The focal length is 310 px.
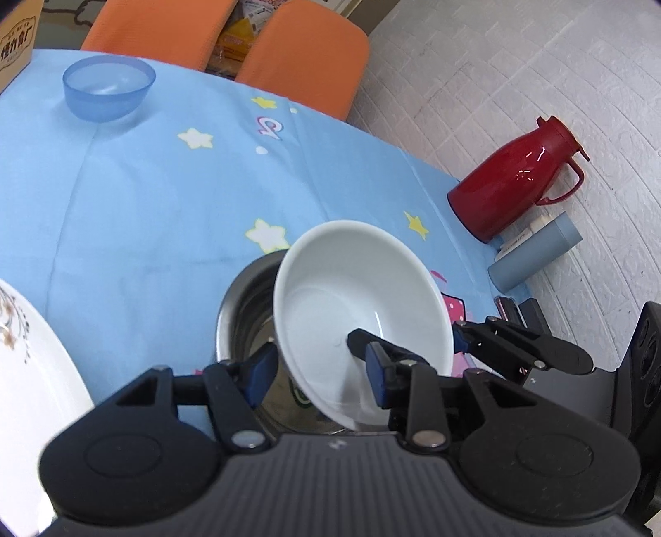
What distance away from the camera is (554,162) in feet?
1.44

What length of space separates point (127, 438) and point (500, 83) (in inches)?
34.94

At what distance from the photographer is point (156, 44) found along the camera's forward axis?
1.591 ft

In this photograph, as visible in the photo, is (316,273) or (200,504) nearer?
(200,504)

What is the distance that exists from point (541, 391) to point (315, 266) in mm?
136

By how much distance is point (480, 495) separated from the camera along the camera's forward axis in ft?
0.14

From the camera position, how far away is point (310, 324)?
162 millimetres

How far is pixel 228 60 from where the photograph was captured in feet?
2.74

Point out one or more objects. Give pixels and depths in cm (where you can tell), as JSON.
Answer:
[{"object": "white patterned plate", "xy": [29, 372]}, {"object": "blue plastic bowl", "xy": [108, 88], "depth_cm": 21.1}, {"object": "red thermos", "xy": [512, 182], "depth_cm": 48.5}, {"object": "steel bowl", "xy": [240, 306], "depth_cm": 15.7}, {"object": "grey-blue tumbler", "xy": [537, 252], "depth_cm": 43.3}, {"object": "white bowl", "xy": [364, 314], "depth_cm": 18.8}]

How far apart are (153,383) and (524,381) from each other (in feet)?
0.52

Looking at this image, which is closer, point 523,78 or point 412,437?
point 412,437

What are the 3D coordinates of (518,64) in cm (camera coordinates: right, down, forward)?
(45.1, -53.8, 55.3)

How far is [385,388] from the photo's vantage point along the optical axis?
0.10 metres

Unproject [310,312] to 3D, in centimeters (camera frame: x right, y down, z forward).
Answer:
(-1.7, 2.0, 16.6)

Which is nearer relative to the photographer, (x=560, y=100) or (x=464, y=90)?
(x=560, y=100)

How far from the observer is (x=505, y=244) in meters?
0.57

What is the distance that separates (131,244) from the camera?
16.9cm

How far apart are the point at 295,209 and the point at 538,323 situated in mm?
472
